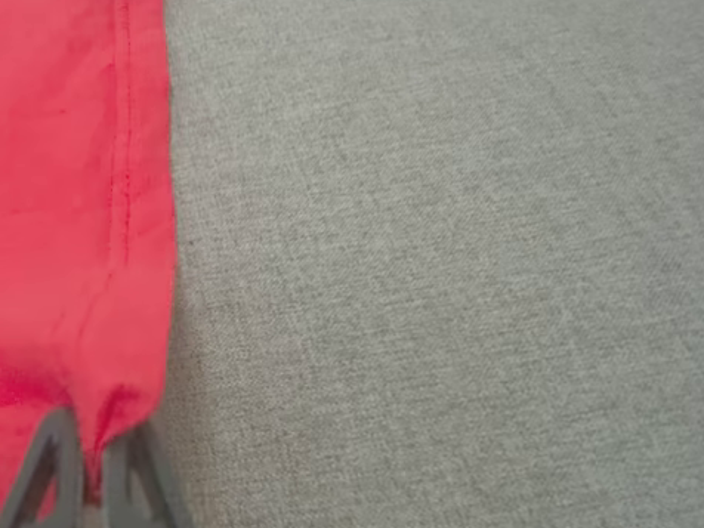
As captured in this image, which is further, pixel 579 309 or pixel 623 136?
pixel 623 136

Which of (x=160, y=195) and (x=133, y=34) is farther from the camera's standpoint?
(x=133, y=34)

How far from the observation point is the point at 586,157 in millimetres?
219

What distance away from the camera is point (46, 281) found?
16.5 cm

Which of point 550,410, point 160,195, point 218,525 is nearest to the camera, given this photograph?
point 218,525

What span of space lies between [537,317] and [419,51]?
0.349 ft

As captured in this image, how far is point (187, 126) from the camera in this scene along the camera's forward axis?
0.224 m

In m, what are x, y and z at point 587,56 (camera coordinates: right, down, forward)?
(0.064, -0.058, 0.252)

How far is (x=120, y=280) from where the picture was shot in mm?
165

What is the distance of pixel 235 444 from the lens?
15.5cm

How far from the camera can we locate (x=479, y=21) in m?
0.266

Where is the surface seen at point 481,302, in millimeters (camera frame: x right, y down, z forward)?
(28, 9, 184)

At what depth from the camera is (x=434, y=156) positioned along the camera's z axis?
0.714 ft

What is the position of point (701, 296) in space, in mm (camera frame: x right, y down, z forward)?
(74, 9, 187)

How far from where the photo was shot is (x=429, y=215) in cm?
20.2

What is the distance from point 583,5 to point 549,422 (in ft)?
0.523

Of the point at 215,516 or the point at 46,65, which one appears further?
the point at 46,65

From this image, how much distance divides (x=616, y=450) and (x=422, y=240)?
0.066m

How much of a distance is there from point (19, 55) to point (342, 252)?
134 millimetres

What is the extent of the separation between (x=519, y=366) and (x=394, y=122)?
8.6cm

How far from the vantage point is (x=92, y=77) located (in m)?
0.231

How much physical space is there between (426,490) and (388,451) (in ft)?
0.036

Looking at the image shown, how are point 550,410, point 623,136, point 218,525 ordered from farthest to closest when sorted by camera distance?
point 623,136 → point 550,410 → point 218,525
